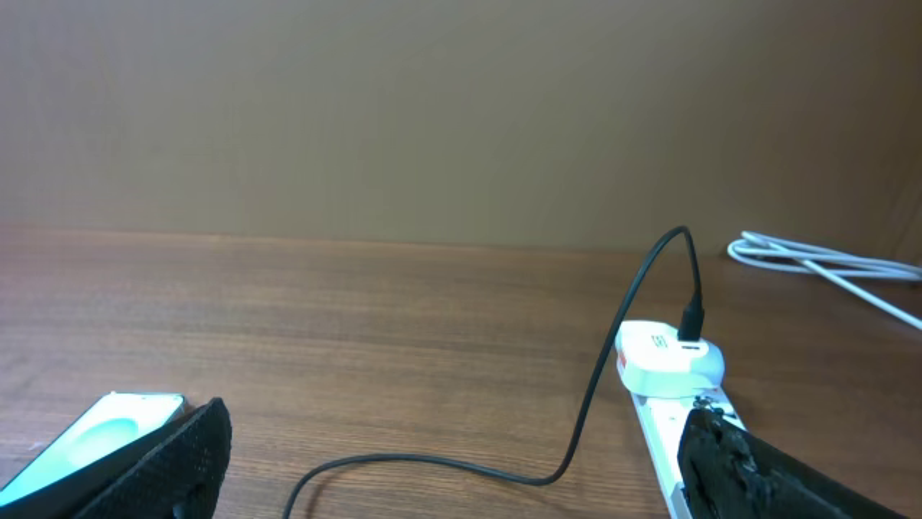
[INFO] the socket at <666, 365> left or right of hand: Right.
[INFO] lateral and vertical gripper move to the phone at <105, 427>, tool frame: 250 mm to the left, 174 mm down.
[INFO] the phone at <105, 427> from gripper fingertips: 351 mm.
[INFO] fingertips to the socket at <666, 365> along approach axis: 196 mm.
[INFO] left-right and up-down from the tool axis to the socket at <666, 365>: 146 mm to the right, 134 mm down.
